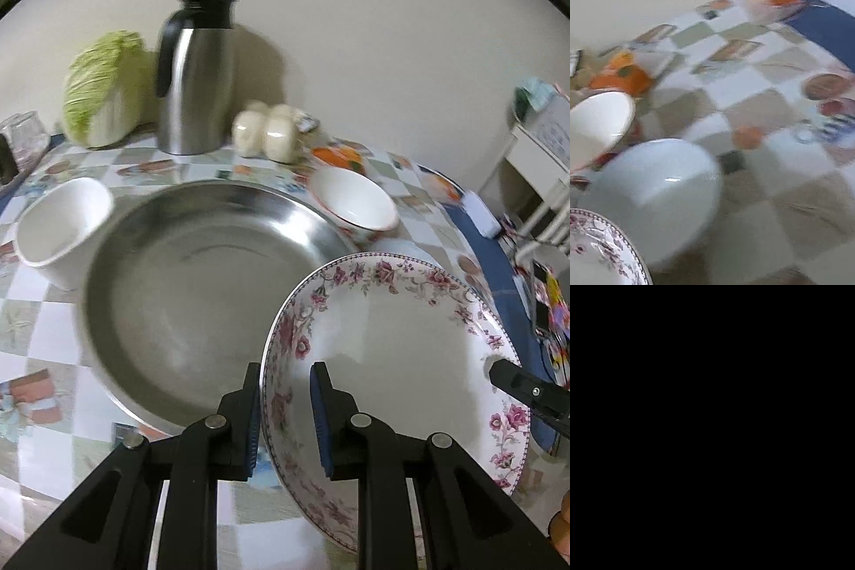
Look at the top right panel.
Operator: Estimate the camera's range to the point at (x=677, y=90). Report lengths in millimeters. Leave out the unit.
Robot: 409
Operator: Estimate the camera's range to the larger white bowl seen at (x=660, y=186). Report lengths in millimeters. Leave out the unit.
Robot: 273
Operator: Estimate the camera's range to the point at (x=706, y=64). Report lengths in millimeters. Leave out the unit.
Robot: 429
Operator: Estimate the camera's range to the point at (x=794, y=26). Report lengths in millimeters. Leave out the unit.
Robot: 436
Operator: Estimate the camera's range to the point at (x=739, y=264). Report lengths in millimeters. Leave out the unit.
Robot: 227
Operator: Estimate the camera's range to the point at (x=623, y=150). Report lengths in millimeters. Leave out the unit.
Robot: 282
